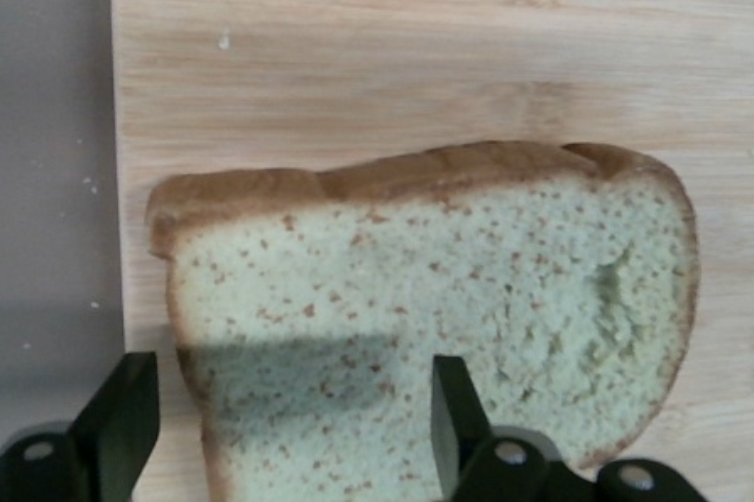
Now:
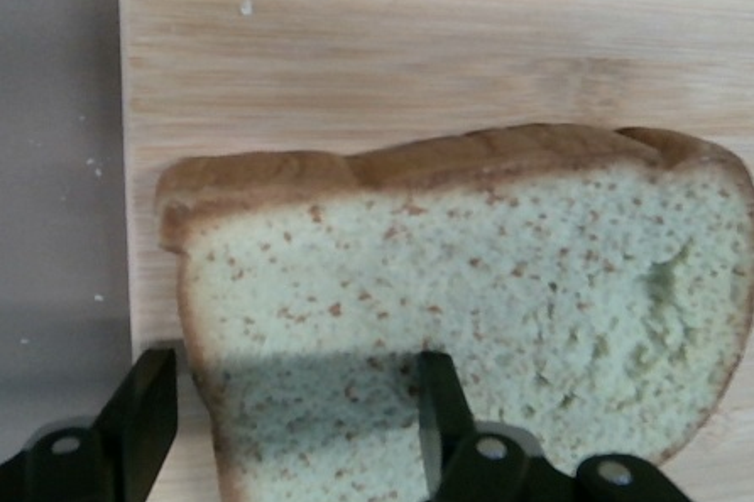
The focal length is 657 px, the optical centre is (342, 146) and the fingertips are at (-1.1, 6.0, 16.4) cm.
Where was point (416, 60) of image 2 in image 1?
[377, 85]
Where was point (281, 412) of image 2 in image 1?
[262, 406]
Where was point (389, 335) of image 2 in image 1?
[359, 334]
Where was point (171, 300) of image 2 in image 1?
[161, 304]
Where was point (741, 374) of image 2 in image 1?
[690, 370]
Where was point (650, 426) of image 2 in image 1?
[604, 418]
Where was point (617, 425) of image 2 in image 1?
[574, 417]
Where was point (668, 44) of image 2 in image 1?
[606, 68]
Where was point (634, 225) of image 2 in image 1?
[579, 231]
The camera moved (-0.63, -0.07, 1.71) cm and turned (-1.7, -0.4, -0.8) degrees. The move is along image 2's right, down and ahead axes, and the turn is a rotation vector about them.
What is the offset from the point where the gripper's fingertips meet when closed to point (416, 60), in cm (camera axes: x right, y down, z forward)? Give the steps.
Match in image 1: (377, 85)
Lens distortion: small
Without the rotation = (377, 85) rotated by (1.7, 0.4, 0.8) degrees = (383, 66)
Shift in x = 383 − 416 = -33 px
Pixels from centre = 383 − 342 = 41 px
Depth = (focal length × move right − pixels from centre × move ahead) ÷ shift = (657 × (-0.63) − 41 × 1.71) ÷ (-33) = (-413.91 − 70.11) ÷ (-33) = -484.02 ÷ (-33) = 14.7 cm
Right of the camera = (x − centre x) × depth ÷ focal length = (416 − 342) × 14.7 ÷ 657 = 1.7 cm
Down from the camera = (y − centre y) × depth ÷ focal length = (60 − 146) × 14.7 ÷ 657 = -1.9 cm
From the fingertips = (right, down, depth) − fingertips = (1.7, -1.9, 14.7) − (-1.1, 6.0, 16.4) = (2.8, -7.9, -1.7) cm
Would the fingertips close on that exact spot? no
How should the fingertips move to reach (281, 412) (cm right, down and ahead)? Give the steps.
Match in image 1: (262, 406)
Lens distortion: small
Without the rotation = (262, 406) rotated by (1.7, 0.4, 0.8) degrees = (264, 382)
Shift in y = 382 − 412 = -30 px
Pixels from centre = 382 − 146 = 236 px
Depth = (focal length × move down − pixels from centre × move ahead) ÷ shift = (657 × (-0.07) − 236 × 1.71) ÷ (-30) = (-45.99 − 403.56) ÷ (-30) = -449.55 ÷ (-30) = 15.0 cm
Right of the camera = (x − centre x) × depth ÷ focal length = (281 − 342) × 15.0 ÷ 657 = -1.4 cm
Down from the camera = (y − centre y) × depth ÷ focal length = (412 − 146) × 15.0 ÷ 657 = 6.1 cm
From the fingertips = (right, down, depth) − fingertips = (-1.4, 6.1, 15.0) − (-1.1, 6.0, 16.4) = (-0.3, 0.1, -1.4) cm
Would the fingertips close on that exact spot? yes
